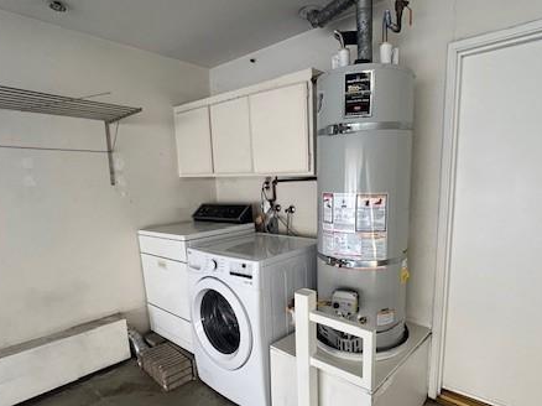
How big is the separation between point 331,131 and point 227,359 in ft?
4.72

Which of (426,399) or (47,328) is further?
(47,328)

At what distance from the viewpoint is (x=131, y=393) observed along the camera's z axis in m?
2.05

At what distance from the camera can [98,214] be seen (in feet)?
8.06

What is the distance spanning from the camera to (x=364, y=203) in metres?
1.38

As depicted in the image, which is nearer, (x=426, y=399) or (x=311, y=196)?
(x=426, y=399)

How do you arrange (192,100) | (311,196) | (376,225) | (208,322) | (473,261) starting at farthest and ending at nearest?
(192,100) → (311,196) → (208,322) → (473,261) → (376,225)

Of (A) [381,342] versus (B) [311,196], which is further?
(B) [311,196]

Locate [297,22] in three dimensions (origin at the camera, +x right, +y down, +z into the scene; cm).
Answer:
(20, -120, 218)

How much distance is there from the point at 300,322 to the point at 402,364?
598 mm

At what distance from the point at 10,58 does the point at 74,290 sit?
1.54m

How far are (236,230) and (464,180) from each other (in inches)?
64.3

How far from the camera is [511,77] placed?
59.1 inches

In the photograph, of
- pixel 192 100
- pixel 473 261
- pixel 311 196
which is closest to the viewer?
pixel 473 261

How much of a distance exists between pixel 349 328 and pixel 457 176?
1132 mm

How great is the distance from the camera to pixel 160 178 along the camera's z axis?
110 inches

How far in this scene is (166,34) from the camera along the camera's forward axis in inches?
94.6

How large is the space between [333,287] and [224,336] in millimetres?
895

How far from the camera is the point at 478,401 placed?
1.64 metres

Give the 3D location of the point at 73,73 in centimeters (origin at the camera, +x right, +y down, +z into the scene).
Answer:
(-134, -88, 236)

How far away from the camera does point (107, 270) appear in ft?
8.17

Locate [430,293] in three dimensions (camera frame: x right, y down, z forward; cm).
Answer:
(97, 56, 175)

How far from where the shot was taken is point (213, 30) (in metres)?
2.32
